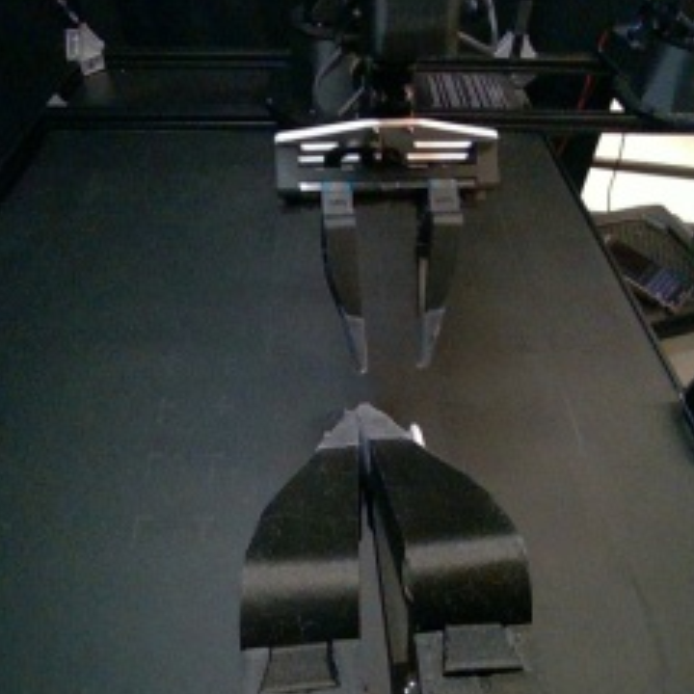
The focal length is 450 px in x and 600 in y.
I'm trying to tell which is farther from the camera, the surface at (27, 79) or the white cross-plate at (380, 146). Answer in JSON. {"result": "surface at (27, 79)"}
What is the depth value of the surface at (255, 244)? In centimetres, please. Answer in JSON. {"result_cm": 51.4}
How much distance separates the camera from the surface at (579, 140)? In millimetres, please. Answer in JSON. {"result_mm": 935}
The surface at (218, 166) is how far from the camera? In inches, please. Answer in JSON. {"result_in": 23.5}
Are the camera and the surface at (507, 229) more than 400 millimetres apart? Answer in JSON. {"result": true}
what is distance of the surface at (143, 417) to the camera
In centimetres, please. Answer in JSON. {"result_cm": 38.4}
